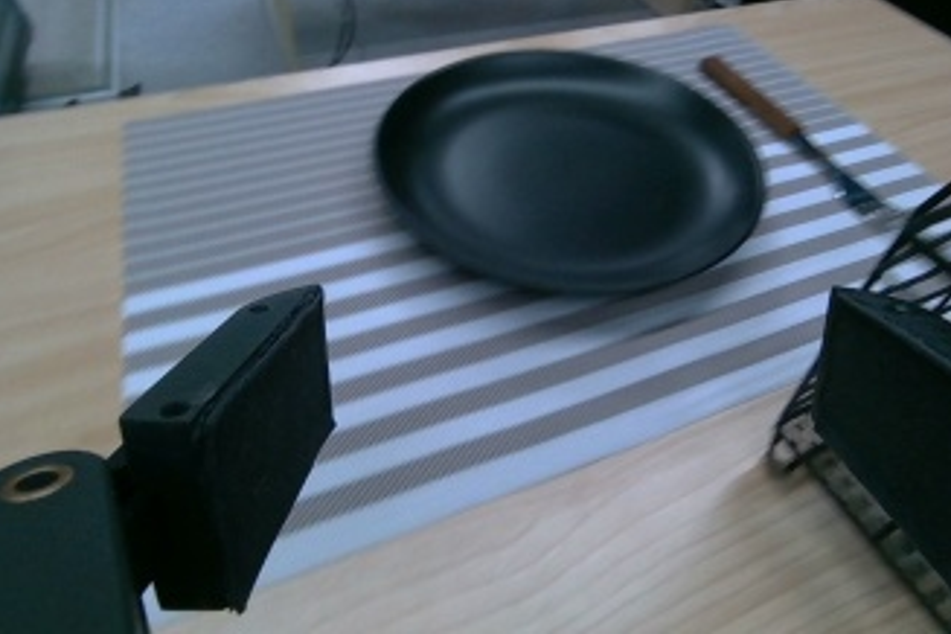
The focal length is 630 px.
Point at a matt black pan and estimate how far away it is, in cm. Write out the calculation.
Location: (571, 175)
Edge pixels: (379, 173), (760, 173)
Span in the image = 760 - 379 = 381 px
Physical span ≈ 20.3 cm
Distance = focal length · physical span / span in the image = 630 · 20.3 / 381 = 33.6 cm
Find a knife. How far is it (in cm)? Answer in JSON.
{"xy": [859, 196], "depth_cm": 36.8}
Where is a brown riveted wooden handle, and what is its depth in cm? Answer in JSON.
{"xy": [716, 71], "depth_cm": 44.5}
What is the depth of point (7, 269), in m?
0.297
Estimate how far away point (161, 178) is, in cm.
34.7
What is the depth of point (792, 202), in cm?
36.3
